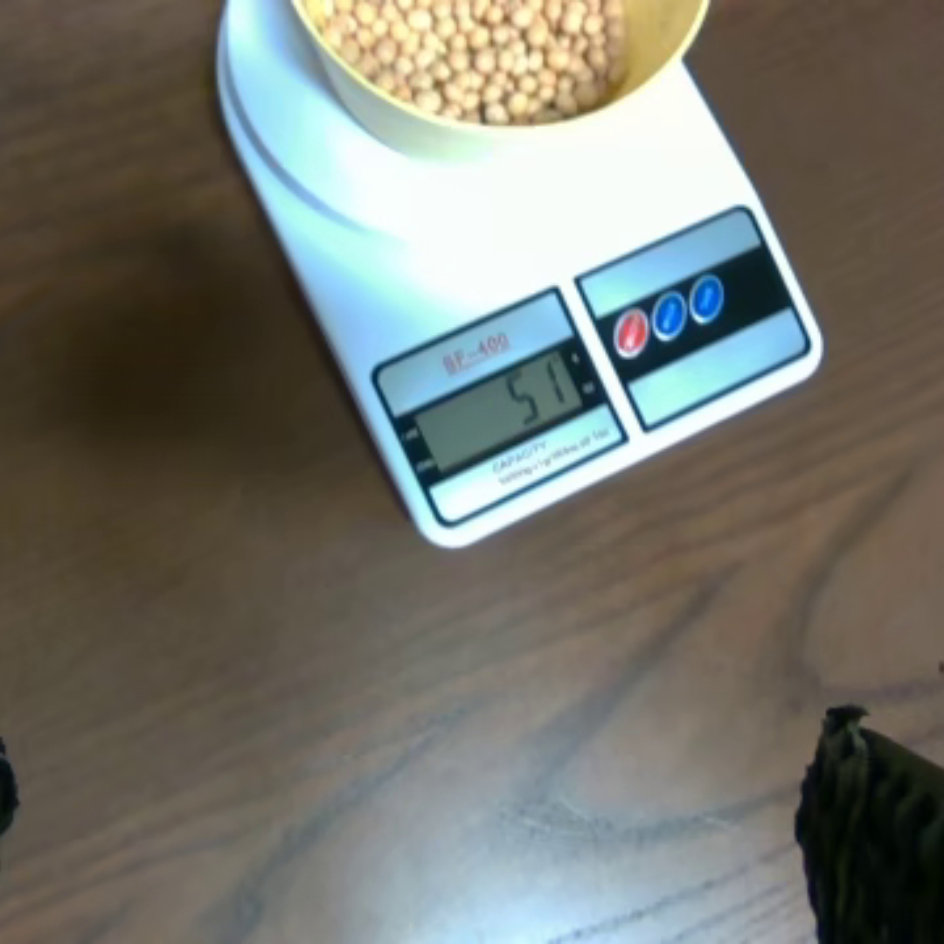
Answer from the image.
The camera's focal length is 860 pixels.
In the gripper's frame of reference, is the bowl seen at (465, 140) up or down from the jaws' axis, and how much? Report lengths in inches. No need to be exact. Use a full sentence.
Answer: For the arm to point straight at the bowl seen at (465, 140), its up/down shift in the end effector's frame is 2 inches up.
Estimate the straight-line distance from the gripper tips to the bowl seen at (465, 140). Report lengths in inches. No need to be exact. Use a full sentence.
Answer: The bowl seen at (465, 140) lies roughly 7 inches from the fingertips.
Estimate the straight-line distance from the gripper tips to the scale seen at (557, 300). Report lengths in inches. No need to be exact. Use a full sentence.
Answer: The scale seen at (557, 300) lies roughly 8 inches from the fingertips.
